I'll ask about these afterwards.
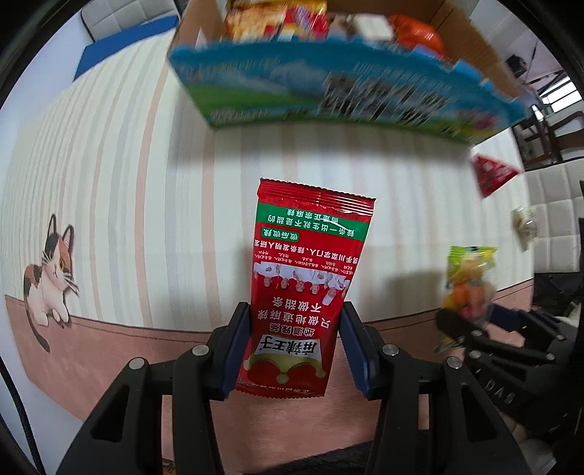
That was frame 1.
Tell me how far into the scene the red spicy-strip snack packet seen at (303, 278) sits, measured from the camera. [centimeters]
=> 10.3
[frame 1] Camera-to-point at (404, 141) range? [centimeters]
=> 19.5
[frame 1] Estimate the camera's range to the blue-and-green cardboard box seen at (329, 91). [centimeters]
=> 14.0
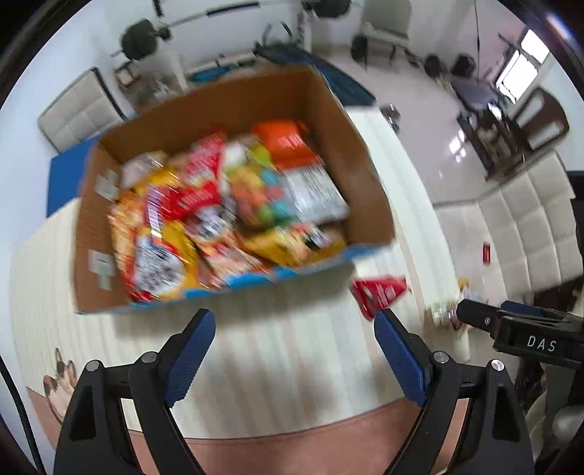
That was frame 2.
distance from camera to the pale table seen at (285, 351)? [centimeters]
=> 23.2
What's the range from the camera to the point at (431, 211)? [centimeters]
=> 27.7
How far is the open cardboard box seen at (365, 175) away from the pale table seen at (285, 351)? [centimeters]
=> 19.9
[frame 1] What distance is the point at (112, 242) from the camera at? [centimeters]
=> 18.1
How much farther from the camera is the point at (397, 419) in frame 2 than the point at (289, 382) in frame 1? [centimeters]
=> 9.8
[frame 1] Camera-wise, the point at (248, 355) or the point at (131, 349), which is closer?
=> point at (248, 355)
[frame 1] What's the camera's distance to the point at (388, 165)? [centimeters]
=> 19.4
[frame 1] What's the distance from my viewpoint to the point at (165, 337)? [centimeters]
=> 18.3
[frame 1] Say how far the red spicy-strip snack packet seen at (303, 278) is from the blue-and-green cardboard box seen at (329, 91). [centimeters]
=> 14.0
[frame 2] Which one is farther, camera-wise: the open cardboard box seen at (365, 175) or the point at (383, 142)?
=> point at (383, 142)
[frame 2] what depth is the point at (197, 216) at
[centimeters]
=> 23.3
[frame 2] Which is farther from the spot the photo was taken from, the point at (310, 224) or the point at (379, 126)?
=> point at (379, 126)
